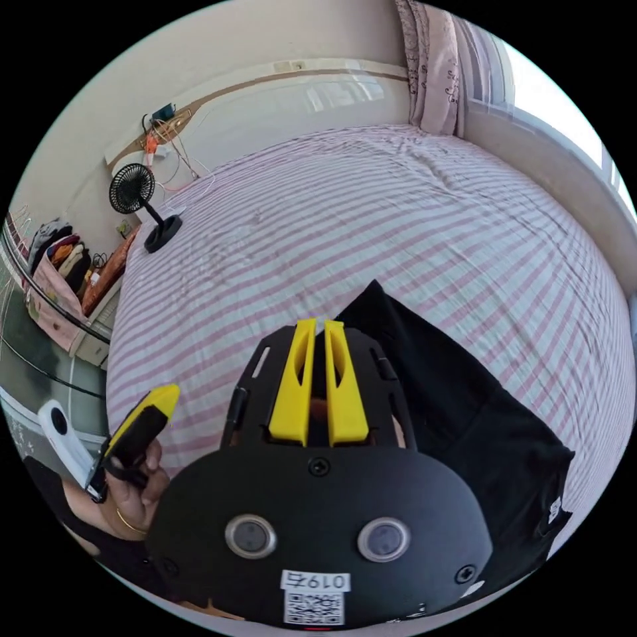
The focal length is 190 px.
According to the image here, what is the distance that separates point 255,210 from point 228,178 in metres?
0.421

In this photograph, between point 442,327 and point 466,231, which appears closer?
point 442,327

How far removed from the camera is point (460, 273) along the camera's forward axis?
0.217 metres

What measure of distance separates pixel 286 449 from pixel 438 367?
184mm

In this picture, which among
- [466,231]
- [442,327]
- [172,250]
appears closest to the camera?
[442,327]

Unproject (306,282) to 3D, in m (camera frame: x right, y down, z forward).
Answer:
(-0.020, -0.057, 0.253)

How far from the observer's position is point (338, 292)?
0.779 feet

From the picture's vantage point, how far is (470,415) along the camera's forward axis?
143 mm

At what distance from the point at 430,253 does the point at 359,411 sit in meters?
0.269

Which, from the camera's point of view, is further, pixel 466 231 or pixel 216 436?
pixel 466 231

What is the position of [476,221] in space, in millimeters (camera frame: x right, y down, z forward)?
(309, -204, 260)

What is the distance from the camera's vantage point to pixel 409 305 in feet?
0.699

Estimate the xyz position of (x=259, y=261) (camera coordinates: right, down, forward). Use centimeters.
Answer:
(-10.3, -10.4, 28.9)

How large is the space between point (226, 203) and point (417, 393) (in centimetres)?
62.2

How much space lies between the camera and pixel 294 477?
1.63 inches

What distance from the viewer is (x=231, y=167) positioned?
1.996 ft

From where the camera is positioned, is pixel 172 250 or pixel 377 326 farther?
pixel 172 250

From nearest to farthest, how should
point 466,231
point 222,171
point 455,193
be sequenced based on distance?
1. point 466,231
2. point 455,193
3. point 222,171

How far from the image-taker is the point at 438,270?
22.6 cm

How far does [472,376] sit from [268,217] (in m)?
0.434

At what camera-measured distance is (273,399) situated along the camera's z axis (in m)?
0.069

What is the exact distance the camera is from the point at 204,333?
0.804 ft

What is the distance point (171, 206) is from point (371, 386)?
97.7 centimetres
